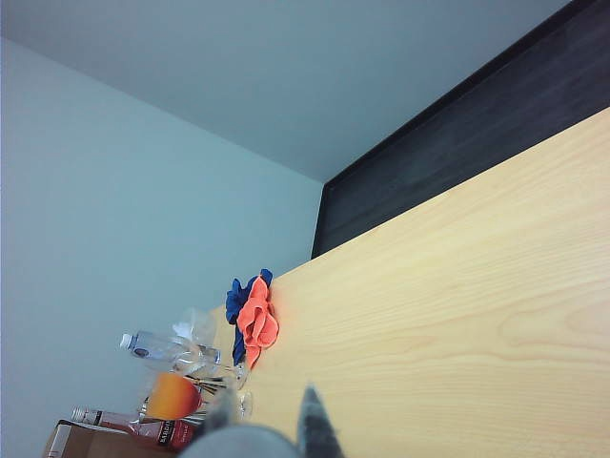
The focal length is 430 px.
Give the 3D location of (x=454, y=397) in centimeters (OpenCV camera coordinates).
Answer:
(14.3, 16.9, 43.4)

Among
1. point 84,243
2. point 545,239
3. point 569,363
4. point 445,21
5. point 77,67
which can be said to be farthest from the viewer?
point 77,67

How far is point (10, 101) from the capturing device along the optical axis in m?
1.774

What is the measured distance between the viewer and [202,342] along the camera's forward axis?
1.194 metres

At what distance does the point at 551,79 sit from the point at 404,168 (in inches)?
28.14

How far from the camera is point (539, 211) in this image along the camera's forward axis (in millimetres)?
424

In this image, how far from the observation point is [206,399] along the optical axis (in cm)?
97.8

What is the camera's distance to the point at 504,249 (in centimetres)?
44.4

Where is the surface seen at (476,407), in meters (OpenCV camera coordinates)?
(0.155, 0.168, 0.408)

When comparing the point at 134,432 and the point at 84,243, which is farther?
the point at 84,243

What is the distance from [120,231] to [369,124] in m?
1.236

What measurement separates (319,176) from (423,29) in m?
1.126

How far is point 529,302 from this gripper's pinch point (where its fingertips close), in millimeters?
369

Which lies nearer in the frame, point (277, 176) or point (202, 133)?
point (202, 133)

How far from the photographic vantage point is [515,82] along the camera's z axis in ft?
5.158

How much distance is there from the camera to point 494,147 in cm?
154.6

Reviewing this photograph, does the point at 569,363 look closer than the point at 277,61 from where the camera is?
Yes

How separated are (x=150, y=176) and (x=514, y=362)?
190.1 cm

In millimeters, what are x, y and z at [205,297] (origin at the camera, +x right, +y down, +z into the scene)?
(-486, 321, 2006)

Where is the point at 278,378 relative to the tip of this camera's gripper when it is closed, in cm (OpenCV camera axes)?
(-4.9, 23.6, 69.3)

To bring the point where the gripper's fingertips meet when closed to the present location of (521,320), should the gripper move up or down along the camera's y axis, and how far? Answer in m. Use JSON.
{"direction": "down", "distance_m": 0.047}

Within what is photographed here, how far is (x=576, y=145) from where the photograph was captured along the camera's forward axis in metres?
0.414

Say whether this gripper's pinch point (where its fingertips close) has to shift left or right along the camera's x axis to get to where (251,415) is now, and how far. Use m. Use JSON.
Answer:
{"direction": "left", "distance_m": 0.105}

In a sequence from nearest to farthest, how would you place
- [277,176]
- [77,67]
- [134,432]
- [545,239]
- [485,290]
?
[545,239], [485,290], [134,432], [77,67], [277,176]

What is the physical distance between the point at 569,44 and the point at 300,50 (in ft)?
3.073

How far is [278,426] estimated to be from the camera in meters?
0.725

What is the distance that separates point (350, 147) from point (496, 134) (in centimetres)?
86.0
